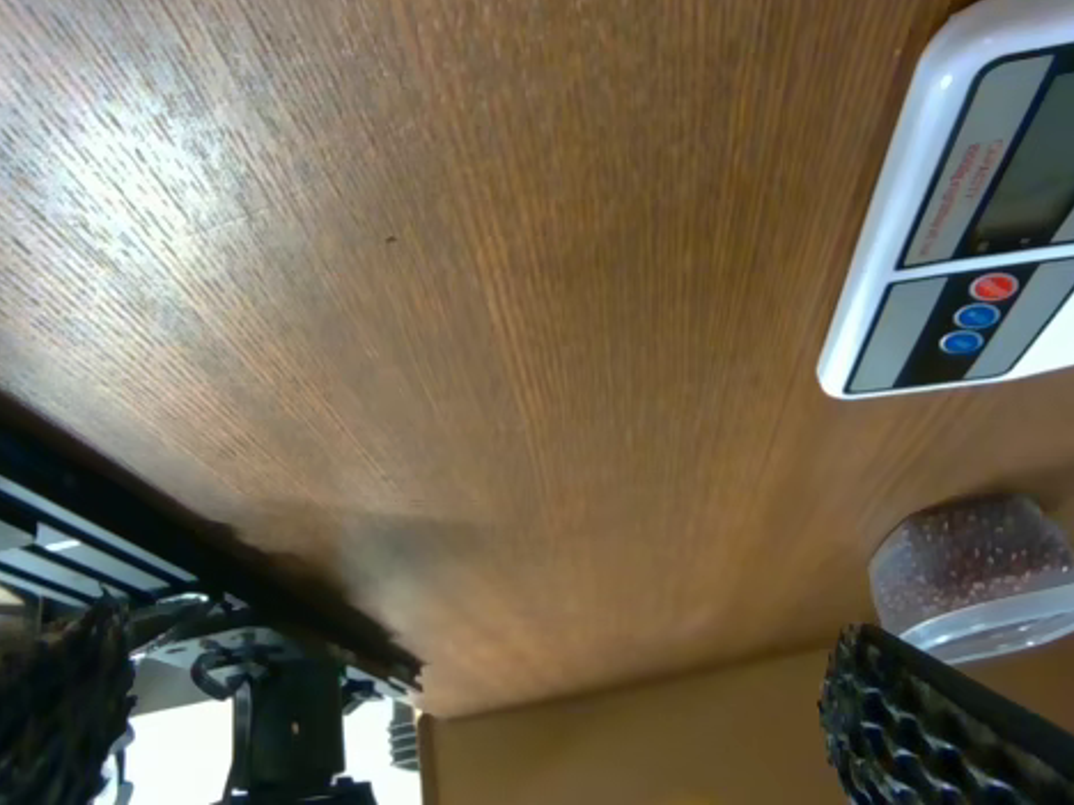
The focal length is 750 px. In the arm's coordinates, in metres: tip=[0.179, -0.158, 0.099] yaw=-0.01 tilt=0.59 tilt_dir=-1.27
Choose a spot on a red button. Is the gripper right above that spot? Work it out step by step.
Red button: at (997, 285)
Going straight down, the gripper lands at: (383, 100)
Error right in the picture ≈ 0.169 m
Error up in the picture ≈ -0.066 m
Picture right, in the arm's axes = (cos(yaw), sin(yaw)) = (cos(-0.01), sin(-0.01)) = (1.000, -0.010)
Picture up, in the arm's axes = (-sin(yaw), cos(yaw)) = (0.010, 1.000)
Move = error right · picture right + error up · picture up = 0.169 · (1.000, -0.010) + (-0.066) · (0.010, 1.000) = (0.168, -0.068) m
Target = tip + move = (0.179, -0.158) + (0.168, -0.068) = (0.347, -0.226) m
Length of the move = √(0.168² + (-0.068)²) = 0.181 m
Lined up (within 0.02 m)? 0.181 ≥ 0.02, so no
